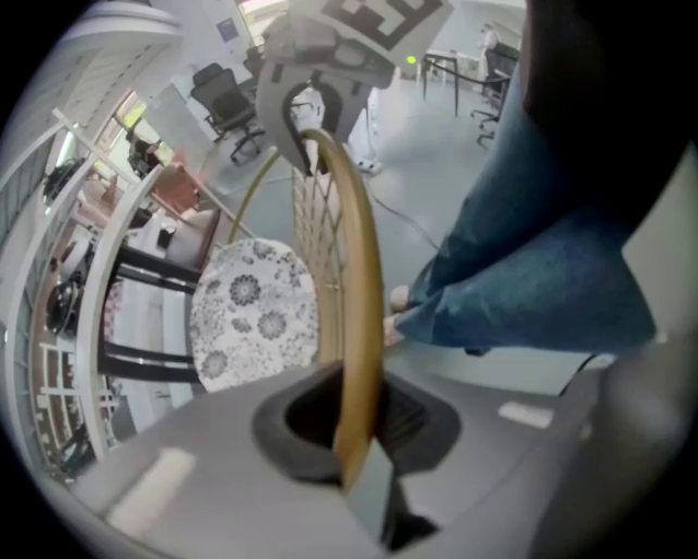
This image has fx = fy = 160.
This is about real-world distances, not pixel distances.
The spot at <205, 214> to the spot at <274, 199>, how far?
Taking depth into account, the spot at <205, 214> and the spot at <274, 199> are 57.5 centimetres apart.
How far is the spot at <225, 195> from where the picture was taken?
The picture puts the spot at <225, 195> at a depth of 126.7 centimetres.
What's the spatial distance between the spot at <418, 176> and the spot at <430, 162>?
The distance of the spot at <418, 176> from the spot at <430, 162> is about 19.8 centimetres.
For the spot at <418, 176> and the spot at <274, 199>, which is farther from the camera?
Comparing the spot at <274, 199> and the spot at <418, 176>, the more distant object is the spot at <274, 199>.
What depth would a depth sensor at the camera report for the spot at <430, 162>?
Seen from the camera, the spot at <430, 162> lies at a depth of 93.4 centimetres.
Give me the depth of the spot at <405, 283>.
The spot at <405, 283> is at a depth of 76.5 centimetres.
Estimate depth: the spot at <448, 187>.
From the viewpoint of this photo, the spot at <448, 187> is 85.0 centimetres away.
What's the camera depth reading for the spot at <205, 214>?
The estimated depth of the spot at <205, 214> from the camera is 59.6 centimetres.
